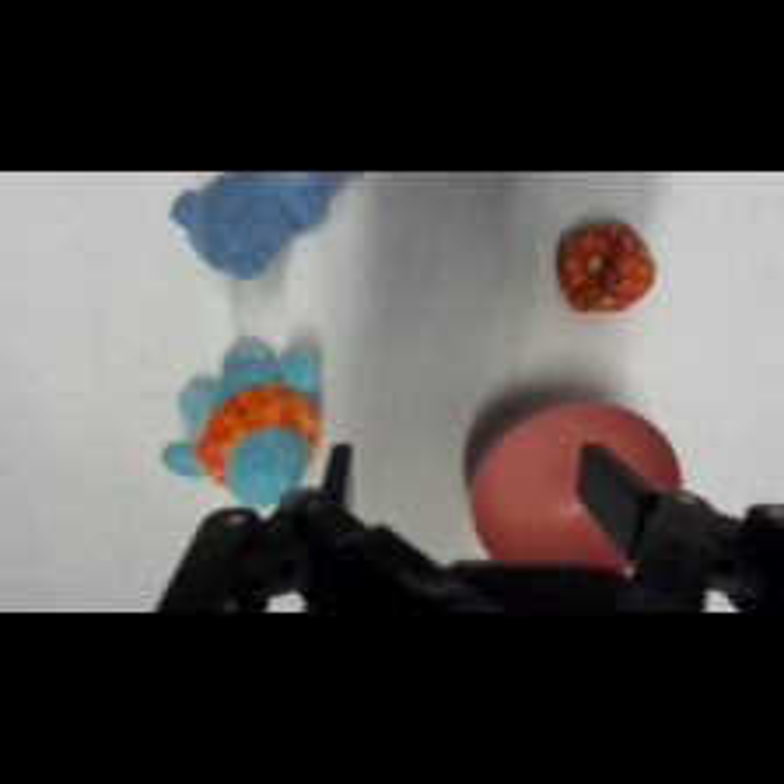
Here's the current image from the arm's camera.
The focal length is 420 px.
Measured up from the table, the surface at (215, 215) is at 0.064 m.
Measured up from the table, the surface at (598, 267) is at 0.040 m.
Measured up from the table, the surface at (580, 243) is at 0.036 m.
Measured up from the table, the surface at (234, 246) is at 0.067 m.
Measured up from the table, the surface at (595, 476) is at 0.254 m.
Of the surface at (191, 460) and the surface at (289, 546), the surface at (289, 546) is higher.
